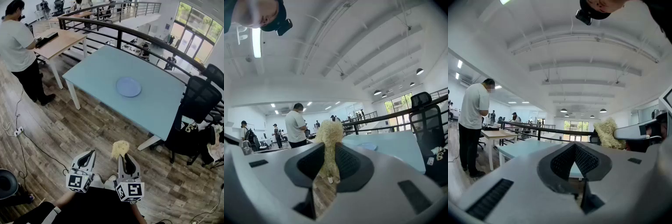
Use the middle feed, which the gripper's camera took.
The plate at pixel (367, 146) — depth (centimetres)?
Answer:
74 cm.
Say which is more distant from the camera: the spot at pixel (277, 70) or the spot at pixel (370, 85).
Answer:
The spot at pixel (370, 85).
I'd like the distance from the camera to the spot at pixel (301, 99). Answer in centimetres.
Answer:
233 cm.
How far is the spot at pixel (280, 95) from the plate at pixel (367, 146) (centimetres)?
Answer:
280 cm.
